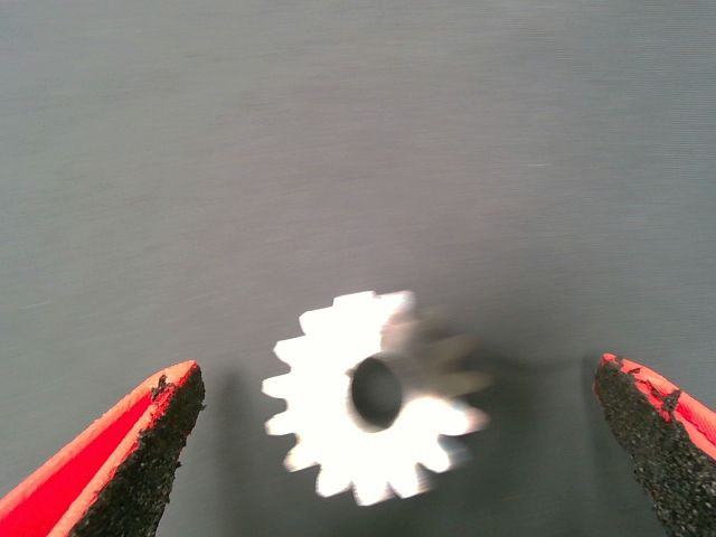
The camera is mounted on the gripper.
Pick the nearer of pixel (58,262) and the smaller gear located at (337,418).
The smaller gear located at (337,418)
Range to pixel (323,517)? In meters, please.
Around 0.104 meters
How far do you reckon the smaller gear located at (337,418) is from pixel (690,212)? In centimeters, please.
Around 10.6 centimeters
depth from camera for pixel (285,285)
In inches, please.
Around 4.6 inches
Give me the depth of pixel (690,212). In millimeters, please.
Around 112 millimeters
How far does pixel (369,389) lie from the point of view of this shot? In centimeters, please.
Around 10.6 centimeters
